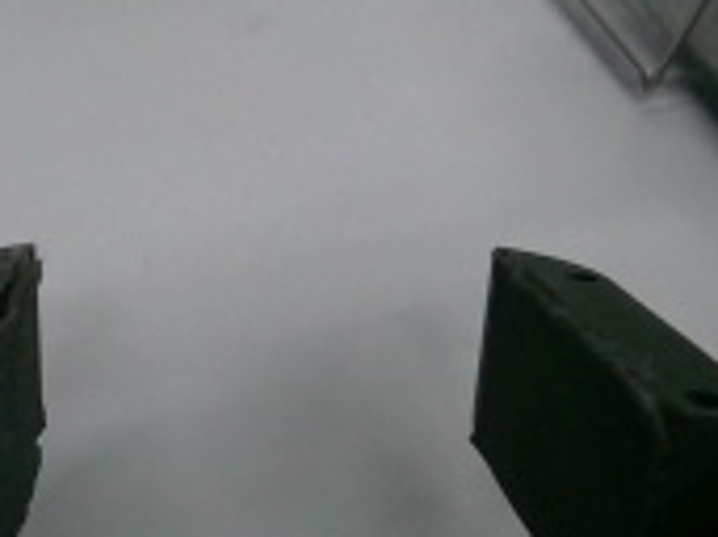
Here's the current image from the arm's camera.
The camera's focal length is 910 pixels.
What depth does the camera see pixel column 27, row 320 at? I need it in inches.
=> The range from the camera to pixel column 27, row 320 is 3.4 inches.
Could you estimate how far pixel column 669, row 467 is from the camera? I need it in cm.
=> From the lens, pixel column 669, row 467 is about 7.4 centimeters away.
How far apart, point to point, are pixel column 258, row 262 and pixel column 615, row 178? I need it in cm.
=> The Euclidean distance from pixel column 258, row 262 to pixel column 615, row 178 measures 6.0 centimeters.
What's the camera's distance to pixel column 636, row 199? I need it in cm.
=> The camera is separated from pixel column 636, row 199 by 15.5 centimeters.
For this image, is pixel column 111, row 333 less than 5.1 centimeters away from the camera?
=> Nope
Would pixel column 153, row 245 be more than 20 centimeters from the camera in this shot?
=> Nope
